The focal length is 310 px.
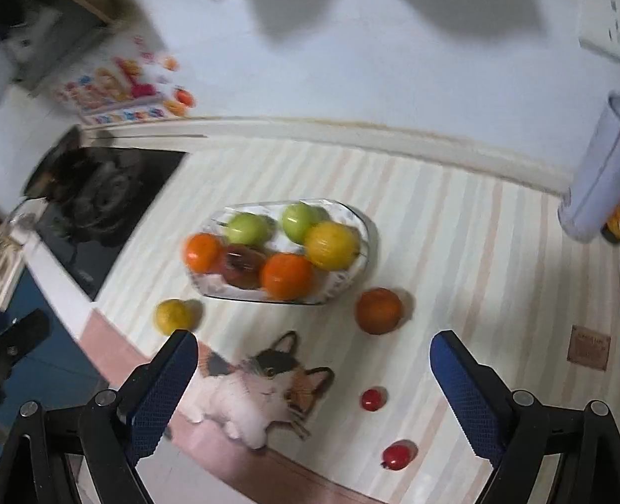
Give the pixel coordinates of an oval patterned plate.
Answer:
(354,267)

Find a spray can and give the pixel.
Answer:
(606, 172)

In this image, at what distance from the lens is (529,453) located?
0.153 ft

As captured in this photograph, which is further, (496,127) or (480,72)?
(496,127)

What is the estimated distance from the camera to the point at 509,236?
364 millimetres

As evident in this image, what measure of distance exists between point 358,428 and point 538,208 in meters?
0.394

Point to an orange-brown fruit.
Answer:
(378, 310)

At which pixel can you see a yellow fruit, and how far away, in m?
(175,315), 0.399 m

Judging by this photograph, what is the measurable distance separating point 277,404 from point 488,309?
0.937 ft

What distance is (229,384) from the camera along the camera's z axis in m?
0.376

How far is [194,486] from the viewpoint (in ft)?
3.160

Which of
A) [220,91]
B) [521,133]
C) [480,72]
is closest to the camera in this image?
[480,72]

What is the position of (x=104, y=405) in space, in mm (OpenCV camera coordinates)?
(-57, 43, 64)

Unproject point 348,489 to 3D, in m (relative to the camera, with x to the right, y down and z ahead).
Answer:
(0.043, 0.272, 0.274)

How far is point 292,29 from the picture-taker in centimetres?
35.3

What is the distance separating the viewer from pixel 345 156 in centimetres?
51.1

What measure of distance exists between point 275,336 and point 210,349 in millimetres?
102

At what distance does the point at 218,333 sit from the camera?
0.418m

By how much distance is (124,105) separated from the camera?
70.8 cm

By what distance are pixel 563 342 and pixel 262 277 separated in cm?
40.3

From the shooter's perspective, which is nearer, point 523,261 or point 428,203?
point 523,261
